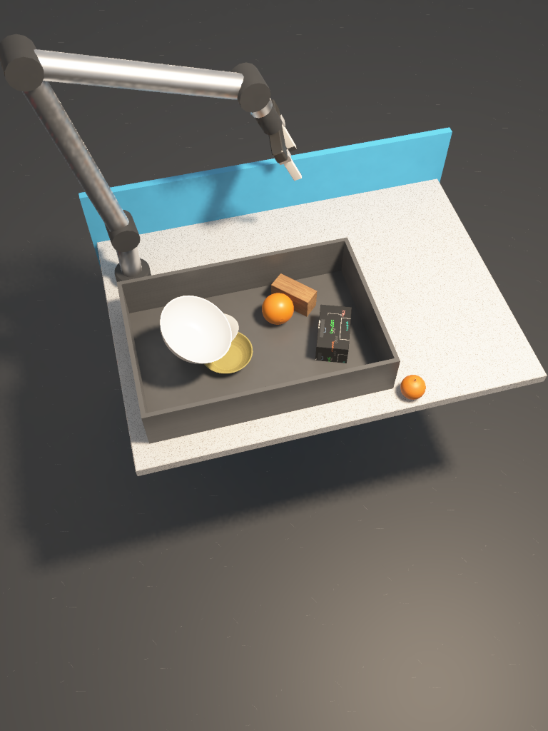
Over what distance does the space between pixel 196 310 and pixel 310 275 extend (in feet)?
1.221

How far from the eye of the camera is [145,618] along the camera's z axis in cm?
214.7

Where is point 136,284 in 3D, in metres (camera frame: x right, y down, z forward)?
(-0.343, -0.202, 1.810)

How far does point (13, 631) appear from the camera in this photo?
2.127 m

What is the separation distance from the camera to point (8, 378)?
2613 millimetres

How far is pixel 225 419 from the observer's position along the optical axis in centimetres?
168.3

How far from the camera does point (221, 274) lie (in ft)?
6.103

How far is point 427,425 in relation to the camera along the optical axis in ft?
8.218

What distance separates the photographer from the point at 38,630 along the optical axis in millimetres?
2128

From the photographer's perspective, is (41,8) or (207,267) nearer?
(207,267)

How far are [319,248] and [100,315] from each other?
1.191 meters

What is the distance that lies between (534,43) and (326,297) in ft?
8.671

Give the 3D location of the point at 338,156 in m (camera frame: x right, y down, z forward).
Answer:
(0.178, -0.577, 2.004)

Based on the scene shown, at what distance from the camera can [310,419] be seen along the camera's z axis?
172.1 cm

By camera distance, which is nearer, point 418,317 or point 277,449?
point 418,317

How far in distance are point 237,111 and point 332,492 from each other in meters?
1.981

